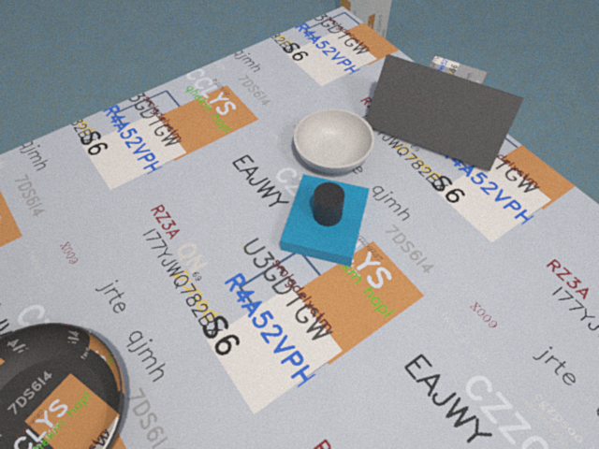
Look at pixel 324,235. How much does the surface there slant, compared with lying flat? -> roughly 0 deg
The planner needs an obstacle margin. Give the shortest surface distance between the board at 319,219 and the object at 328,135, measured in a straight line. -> roughly 0.9 centimetres
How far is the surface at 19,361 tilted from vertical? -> roughly 55 deg
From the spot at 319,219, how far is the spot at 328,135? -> roughly 14.1 centimetres
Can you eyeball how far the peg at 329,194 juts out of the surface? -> roughly 3.5 centimetres
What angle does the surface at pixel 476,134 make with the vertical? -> roughly 30 deg
